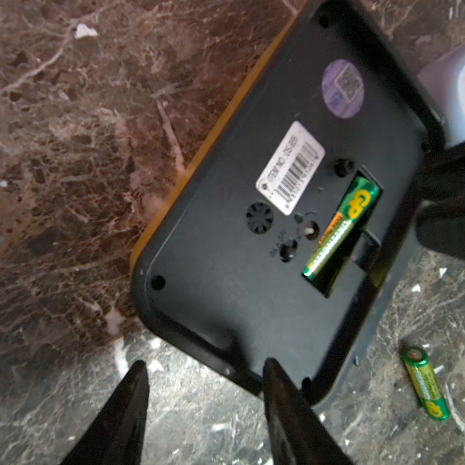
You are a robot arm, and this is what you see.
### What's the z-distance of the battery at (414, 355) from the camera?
Roughly 16.9 cm.

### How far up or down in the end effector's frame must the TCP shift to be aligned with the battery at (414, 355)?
5.9 cm down.

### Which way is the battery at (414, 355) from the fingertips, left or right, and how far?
13.8 cm to the right.

